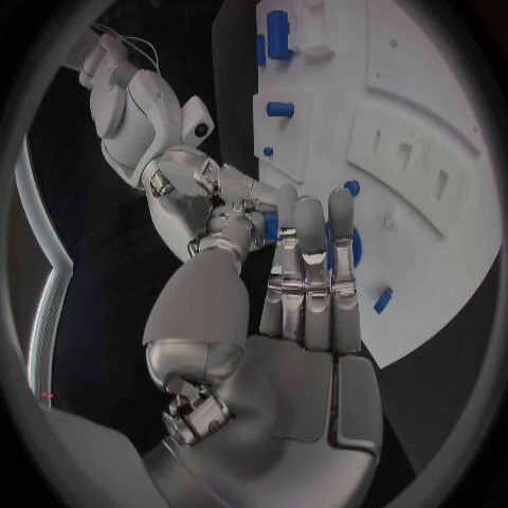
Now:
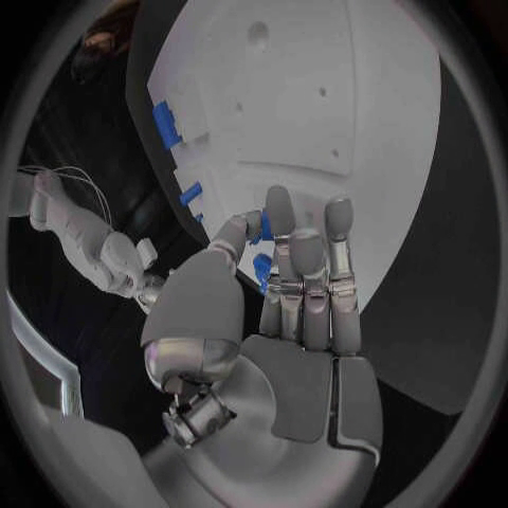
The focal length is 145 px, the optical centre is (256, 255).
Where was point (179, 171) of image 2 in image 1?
[263, 92]
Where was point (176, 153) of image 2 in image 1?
[265, 76]
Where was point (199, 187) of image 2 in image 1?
[291, 109]
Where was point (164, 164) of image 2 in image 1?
[239, 92]
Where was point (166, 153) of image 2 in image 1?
[248, 79]
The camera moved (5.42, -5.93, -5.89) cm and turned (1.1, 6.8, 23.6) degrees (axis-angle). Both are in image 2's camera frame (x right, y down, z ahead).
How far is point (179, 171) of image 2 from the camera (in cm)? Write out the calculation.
Match in image 1: (263, 92)
Lens distortion: too large to triangulate
Estimated depth ≈ 23.3 cm
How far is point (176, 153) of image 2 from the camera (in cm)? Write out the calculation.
Match in image 1: (265, 76)
Lens distortion: too large to triangulate
Estimated depth ≈ 22.5 cm
